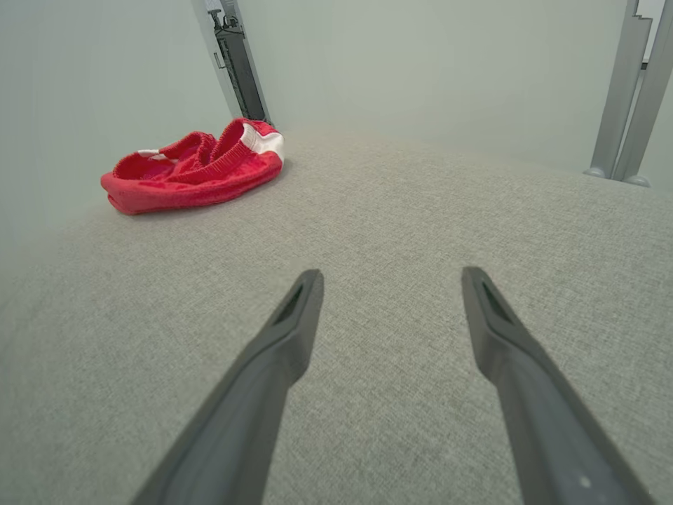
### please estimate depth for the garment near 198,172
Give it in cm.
35.6 centimetres

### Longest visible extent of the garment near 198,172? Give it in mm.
191 millimetres

